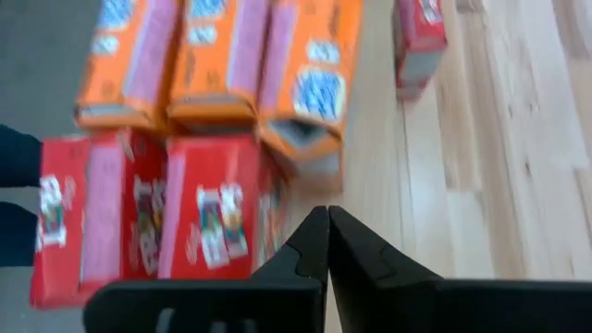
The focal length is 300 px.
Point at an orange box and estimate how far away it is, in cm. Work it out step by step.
Pixel: (225, 23)
Opposite edges: (179, 55), (260, 67)
Size in pixels = √((260 − 179)² + (67 − 55)²) = 82 px
Physical size ≈ 3.9 cm
Depth = focal length × physical size ÷ size in pixels = 300 × 3.9 ÷ 82 = 14.3 cm
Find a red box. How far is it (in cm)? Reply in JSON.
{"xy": [227, 190], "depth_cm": 12.0}
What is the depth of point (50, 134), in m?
1.280
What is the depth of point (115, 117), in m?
0.131
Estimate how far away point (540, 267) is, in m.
0.337
